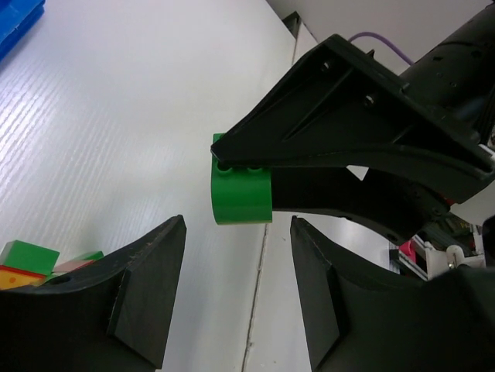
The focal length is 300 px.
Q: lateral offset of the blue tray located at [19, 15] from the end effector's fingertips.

Around 14.9 cm left.

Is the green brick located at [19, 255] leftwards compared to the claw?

yes

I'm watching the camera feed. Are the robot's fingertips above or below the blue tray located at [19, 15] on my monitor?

The robot's fingertips appear below the blue tray located at [19, 15] in the image.

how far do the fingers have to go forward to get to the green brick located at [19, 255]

Approximately 2.3 cm.

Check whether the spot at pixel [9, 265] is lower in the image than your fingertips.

Yes.

